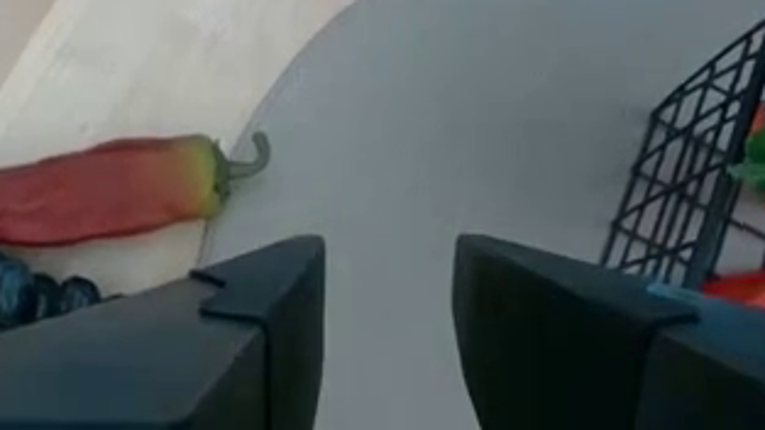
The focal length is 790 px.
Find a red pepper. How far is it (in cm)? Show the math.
Position in the image: (135, 184)
Edges: (74, 155), (88, 239)
Size in pixels = sqrt((88 - 74)^2 + (239 - 155)^2) = 85 px
Physical size: about 3.3 cm
Distance from the camera = focal length * physical size / size in pixels = 790 * 3.3 / 85 = 30.7 cm
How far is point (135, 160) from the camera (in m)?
0.307
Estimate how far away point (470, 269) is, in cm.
9.9
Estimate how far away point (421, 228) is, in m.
0.351
